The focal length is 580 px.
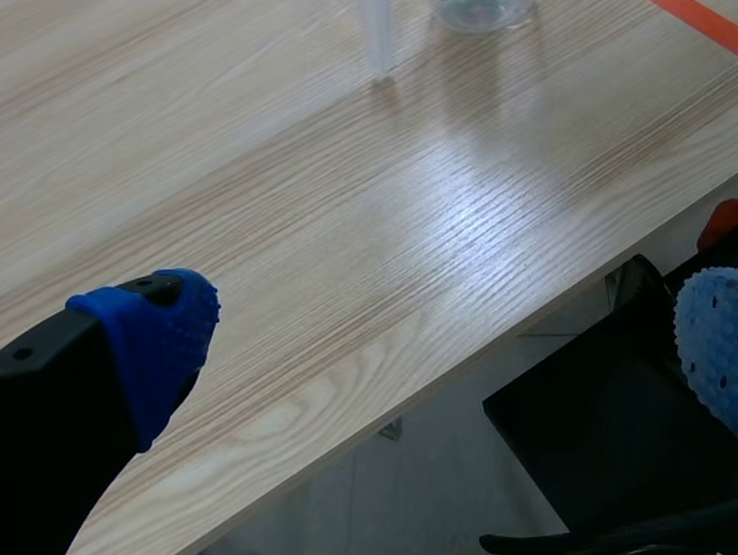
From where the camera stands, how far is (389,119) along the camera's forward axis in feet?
1.22

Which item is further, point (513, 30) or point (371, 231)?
point (513, 30)

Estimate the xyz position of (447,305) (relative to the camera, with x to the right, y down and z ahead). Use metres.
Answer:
(0.041, 0.015, 0.302)

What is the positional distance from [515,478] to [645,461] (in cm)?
49.8

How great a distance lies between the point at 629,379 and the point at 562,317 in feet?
1.78

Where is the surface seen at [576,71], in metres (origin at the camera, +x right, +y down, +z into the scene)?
(0.131, -0.130, 0.358)

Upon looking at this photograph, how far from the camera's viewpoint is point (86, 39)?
488 millimetres

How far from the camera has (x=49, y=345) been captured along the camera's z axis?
3.15 inches

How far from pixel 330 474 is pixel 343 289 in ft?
2.45

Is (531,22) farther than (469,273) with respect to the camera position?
Yes

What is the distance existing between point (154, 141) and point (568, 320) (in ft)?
2.62

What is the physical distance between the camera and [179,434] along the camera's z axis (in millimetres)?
300

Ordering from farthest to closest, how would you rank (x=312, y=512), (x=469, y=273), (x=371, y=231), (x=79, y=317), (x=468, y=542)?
(x=312, y=512)
(x=468, y=542)
(x=371, y=231)
(x=469, y=273)
(x=79, y=317)

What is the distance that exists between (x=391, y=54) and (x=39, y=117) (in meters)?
0.28

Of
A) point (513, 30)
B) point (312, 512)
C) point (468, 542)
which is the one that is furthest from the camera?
point (312, 512)

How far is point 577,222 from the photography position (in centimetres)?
30.8

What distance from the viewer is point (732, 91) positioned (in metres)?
0.33

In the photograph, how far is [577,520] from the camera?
452 mm

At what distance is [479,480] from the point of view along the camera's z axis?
93.1 centimetres

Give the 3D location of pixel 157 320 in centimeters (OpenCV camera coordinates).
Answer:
(-3.4, 0.7, 9.6)

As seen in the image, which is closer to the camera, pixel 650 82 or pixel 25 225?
pixel 650 82

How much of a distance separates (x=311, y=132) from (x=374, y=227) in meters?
0.09

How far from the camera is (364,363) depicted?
29.8cm
